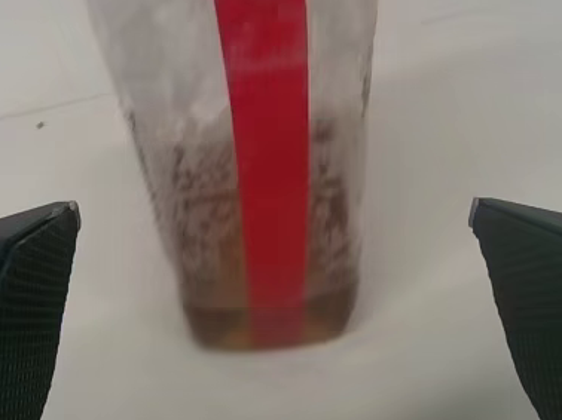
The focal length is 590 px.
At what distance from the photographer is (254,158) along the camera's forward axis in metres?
0.110

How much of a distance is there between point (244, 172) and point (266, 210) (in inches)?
0.44

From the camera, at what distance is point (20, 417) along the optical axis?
0.074 metres

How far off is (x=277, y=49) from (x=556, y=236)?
4.9cm

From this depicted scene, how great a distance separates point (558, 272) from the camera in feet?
0.269

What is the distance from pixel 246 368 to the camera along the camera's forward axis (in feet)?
0.485

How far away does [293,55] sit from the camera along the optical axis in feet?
0.315

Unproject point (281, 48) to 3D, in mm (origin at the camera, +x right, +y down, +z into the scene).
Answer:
(0, -26, 95)

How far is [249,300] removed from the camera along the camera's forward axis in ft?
0.453

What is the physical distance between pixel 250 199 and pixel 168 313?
53mm

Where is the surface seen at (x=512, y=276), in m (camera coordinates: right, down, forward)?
(0.036, 0.010, 0.095)

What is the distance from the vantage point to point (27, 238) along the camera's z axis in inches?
3.06

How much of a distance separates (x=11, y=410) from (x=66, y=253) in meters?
0.029

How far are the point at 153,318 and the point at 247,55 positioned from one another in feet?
0.275

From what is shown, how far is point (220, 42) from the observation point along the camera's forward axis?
94 millimetres

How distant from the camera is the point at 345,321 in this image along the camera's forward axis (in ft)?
0.500

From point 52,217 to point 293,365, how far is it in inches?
3.14

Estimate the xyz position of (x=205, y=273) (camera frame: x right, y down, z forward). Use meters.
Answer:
(-0.017, 0.014, 0.134)
